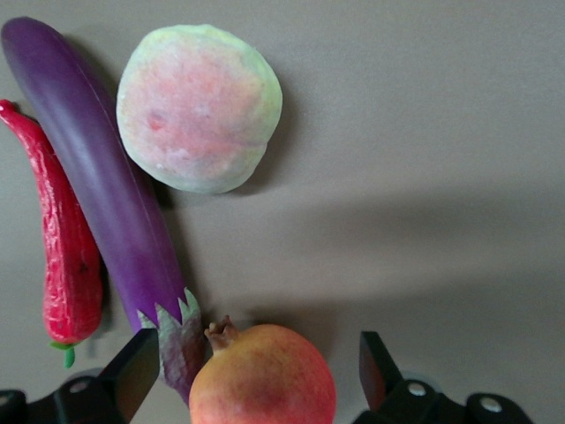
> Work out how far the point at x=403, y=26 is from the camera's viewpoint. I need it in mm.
182 mm.
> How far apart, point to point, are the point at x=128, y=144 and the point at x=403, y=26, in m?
About 0.154 m.
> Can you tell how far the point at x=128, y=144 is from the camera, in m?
Looks like 0.150 m.
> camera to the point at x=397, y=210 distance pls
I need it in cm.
It's roughly 19.5 cm from the lens.
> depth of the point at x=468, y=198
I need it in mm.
188 mm, roughly.
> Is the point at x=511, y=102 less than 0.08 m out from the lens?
no
